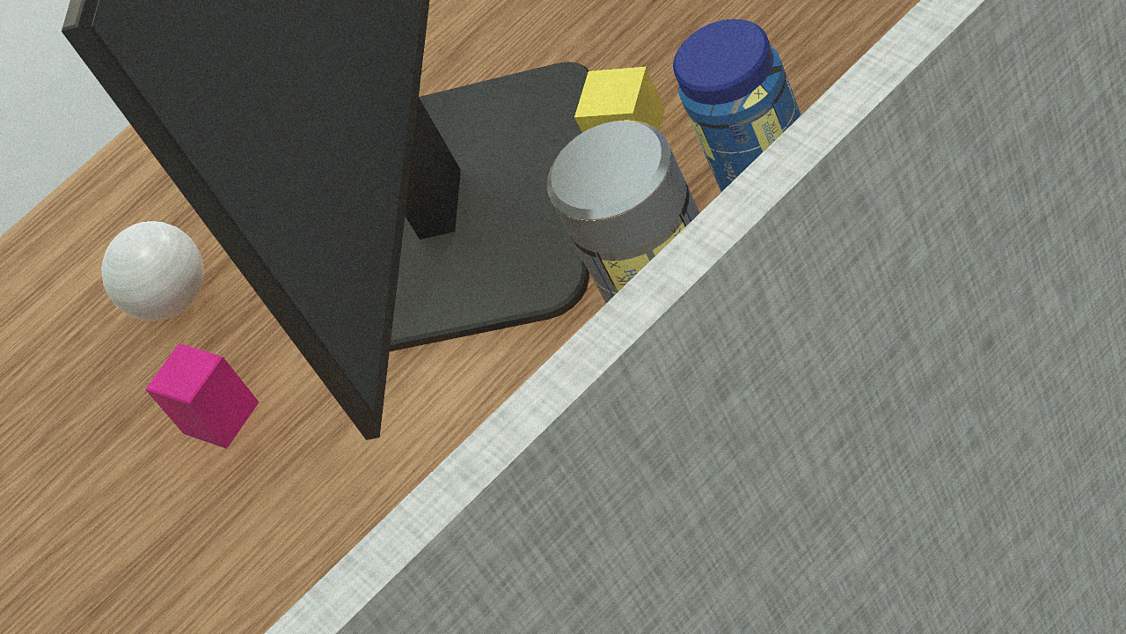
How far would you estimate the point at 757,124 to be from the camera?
112.6 centimetres

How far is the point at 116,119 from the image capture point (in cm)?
169.8

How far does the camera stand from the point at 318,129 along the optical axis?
104.7 centimetres

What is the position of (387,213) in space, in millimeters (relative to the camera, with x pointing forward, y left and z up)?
(1121, 101, 60)

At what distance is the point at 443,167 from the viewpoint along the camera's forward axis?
4.132ft

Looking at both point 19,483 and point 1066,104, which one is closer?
point 1066,104

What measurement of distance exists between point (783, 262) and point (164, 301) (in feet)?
2.334

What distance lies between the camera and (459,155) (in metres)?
1.300

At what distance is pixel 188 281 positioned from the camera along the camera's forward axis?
128.3 cm

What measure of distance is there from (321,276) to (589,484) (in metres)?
0.409

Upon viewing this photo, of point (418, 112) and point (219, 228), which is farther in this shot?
point (418, 112)

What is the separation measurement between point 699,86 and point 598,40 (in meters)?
0.240

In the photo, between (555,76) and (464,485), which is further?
(555,76)

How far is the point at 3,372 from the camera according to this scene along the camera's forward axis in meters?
1.343

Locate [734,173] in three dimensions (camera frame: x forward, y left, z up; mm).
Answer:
(1158, -102, 86)

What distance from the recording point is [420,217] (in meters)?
1.247

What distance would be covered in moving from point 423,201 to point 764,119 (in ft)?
0.774
